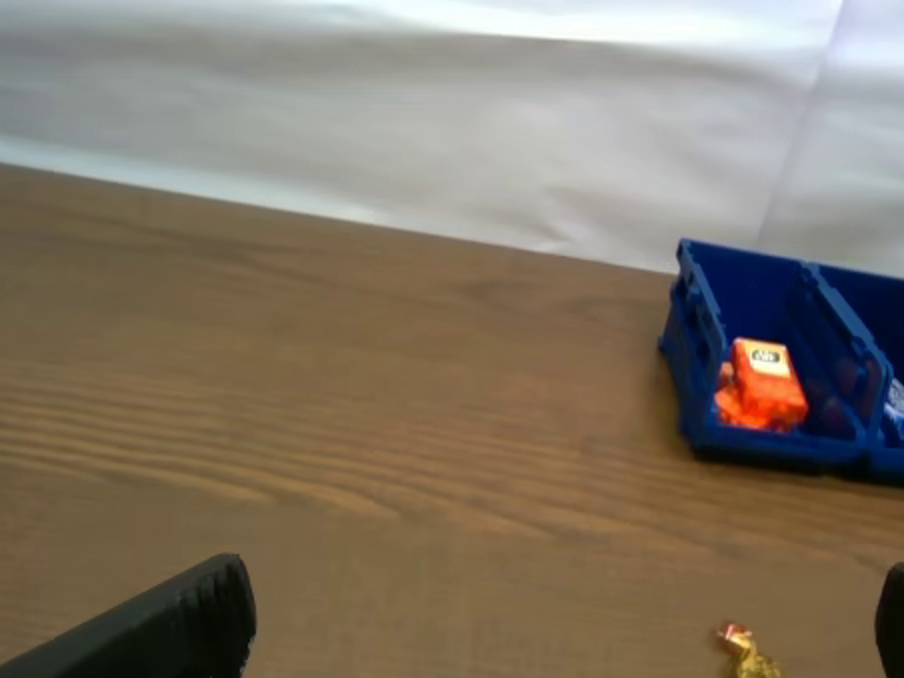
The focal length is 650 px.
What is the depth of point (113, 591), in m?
0.260
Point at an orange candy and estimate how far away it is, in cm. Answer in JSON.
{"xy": [759, 397], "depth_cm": 38.8}
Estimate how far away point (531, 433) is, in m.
0.392
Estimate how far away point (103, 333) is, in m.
0.402
